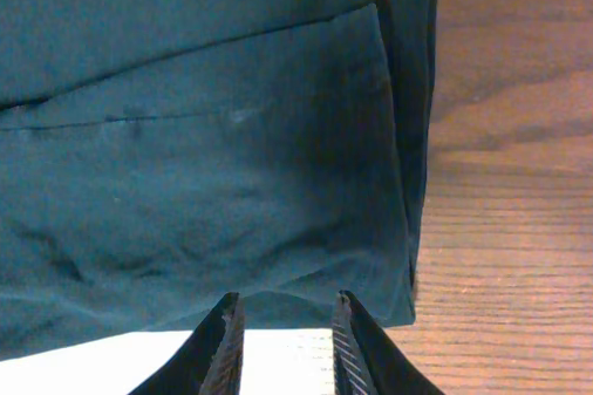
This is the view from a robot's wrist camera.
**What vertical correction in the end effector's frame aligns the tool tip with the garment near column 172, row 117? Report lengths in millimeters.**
up 29 millimeters

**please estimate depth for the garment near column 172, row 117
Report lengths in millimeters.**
162 millimeters

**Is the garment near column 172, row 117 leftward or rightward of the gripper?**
left

